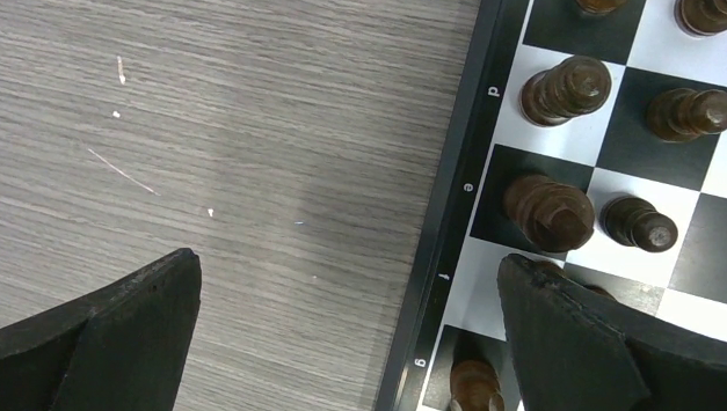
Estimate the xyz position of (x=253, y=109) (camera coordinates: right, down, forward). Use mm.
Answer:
(-42, -37, 191)

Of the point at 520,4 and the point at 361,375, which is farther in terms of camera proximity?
the point at 361,375

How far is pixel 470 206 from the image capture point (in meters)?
0.165

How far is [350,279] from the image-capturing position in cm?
19.3

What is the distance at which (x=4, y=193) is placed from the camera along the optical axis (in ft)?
0.703

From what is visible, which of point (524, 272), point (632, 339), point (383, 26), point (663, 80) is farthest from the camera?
point (383, 26)

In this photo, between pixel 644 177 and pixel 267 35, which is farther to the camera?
pixel 267 35

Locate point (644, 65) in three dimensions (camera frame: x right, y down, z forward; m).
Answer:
(0.084, -0.042, 0.151)

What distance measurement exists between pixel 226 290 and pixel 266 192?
0.144 feet

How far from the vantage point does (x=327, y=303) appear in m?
0.196

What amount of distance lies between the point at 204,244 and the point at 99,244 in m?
0.049

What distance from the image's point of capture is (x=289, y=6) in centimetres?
18.3

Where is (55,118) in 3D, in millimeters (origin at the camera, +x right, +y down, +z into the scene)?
(-129, -36, 205)

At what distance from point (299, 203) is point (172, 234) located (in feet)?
0.184

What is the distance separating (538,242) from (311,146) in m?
0.099

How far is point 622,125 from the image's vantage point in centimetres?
15.4

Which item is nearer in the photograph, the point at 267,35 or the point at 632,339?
the point at 632,339

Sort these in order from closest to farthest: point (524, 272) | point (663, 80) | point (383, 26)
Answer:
1. point (524, 272)
2. point (663, 80)
3. point (383, 26)

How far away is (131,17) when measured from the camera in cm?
19.4

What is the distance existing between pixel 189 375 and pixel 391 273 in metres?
0.098

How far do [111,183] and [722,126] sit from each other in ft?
0.689

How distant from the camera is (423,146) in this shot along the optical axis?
18.2 cm

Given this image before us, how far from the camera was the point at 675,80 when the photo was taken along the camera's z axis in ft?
0.492
